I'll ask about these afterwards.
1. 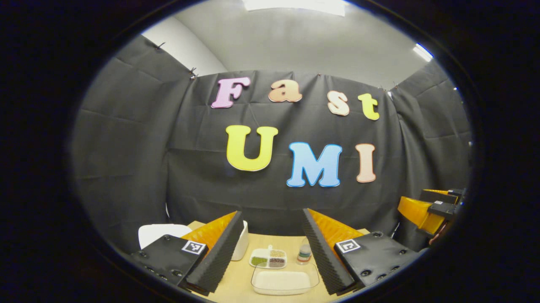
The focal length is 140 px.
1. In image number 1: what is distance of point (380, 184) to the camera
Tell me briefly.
Point (380, 184) is at a depth of 73.1 centimetres.
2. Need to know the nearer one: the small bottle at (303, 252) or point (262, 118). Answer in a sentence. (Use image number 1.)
Depth-wise, of the small bottle at (303, 252) and point (262, 118), the nearer is the small bottle at (303, 252).
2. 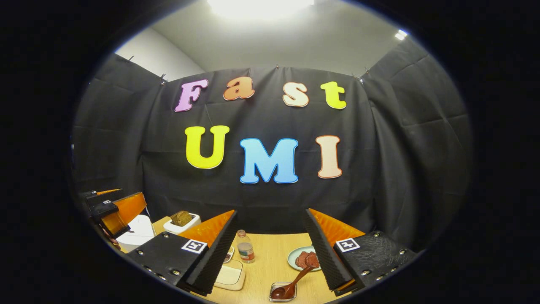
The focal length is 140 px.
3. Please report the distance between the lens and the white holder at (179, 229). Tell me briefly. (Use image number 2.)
The depth of the white holder at (179, 229) is 40.9 centimetres.
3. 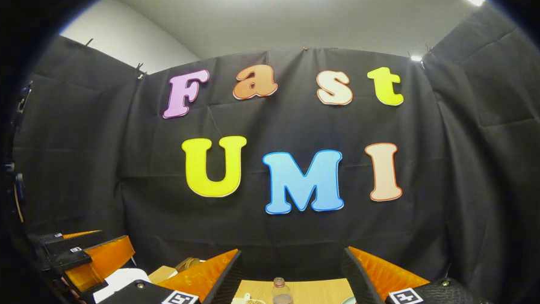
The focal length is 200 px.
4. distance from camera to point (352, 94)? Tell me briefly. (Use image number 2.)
Point (352, 94) is at a depth of 92.9 centimetres.
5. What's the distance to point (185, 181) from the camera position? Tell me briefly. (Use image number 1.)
In camera coordinates, point (185, 181) has a depth of 86.5 centimetres.
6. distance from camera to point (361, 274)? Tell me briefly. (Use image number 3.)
The camera sees point (361, 274) at a depth of 8.5 centimetres.
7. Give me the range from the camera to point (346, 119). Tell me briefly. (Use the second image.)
The image puts point (346, 119) at a depth of 88.9 centimetres.
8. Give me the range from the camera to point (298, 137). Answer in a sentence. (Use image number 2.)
Relative to the camera, point (298, 137) sits at a depth of 87.0 centimetres.
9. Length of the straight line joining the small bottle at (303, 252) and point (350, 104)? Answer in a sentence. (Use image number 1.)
Point (350, 104) lies at a distance from the small bottle at (303, 252) of about 113.6 centimetres.
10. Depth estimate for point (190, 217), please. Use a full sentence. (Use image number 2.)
The distance between the camera and point (190, 217) comes out to 53.3 centimetres.
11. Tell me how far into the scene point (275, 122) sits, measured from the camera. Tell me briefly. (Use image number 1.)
The distance between the lens and point (275, 122) is 91.3 centimetres.
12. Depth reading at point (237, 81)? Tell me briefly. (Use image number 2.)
From the lens, point (237, 81) is about 91.3 centimetres away.
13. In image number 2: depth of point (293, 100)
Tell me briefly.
The camera is separated from point (293, 100) by 91.7 centimetres.
